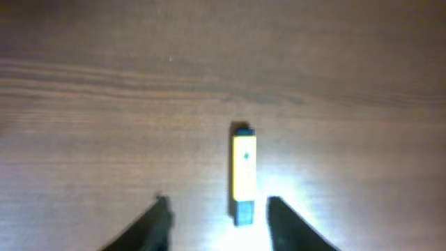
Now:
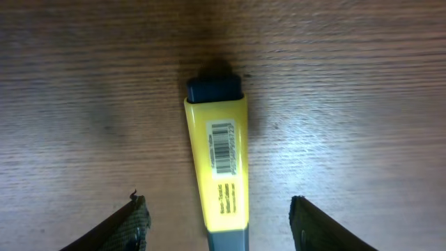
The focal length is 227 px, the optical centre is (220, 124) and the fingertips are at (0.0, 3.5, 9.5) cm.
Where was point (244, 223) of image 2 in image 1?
[253, 197]
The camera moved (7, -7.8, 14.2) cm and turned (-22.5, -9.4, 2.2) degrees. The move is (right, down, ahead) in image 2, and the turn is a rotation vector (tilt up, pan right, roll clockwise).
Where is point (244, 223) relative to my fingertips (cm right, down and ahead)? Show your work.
Match in image 1: (253, 197)
Lens distortion: small
Corrected for the turn = (253, 197) rotated by (22.5, 9.4, -2.2) degrees = (291, 104)
Parallax in y = 104 - 223 = -119 px
Pixels from centre = 104 - 124 = -20 px
Depth = (focal length × move down - pixels from centre × move ahead) / parallax = (227 × (-7.8) - (-20) × 14.2) / (-119) = (-1770.6 - (-284)) / (-119) = -1486.6 / (-119) = 12.5 cm
Right of the camera = (x - centre x) × depth / focal length = (244 - 220) × 12.5 / 227 = 1.3 cm
Down from the camera = (y - centre y) × depth / focal length = (223 - 124) × 12.5 / 227 = 5.5 cm
From the fingertips = (right, down, depth) - fingertips = (1.3, 5.5, 12.5) - (0.0, 3.5, 9.5) = (1.3, 2.0, 3.0) cm
Is that point where the fingertips would close? no
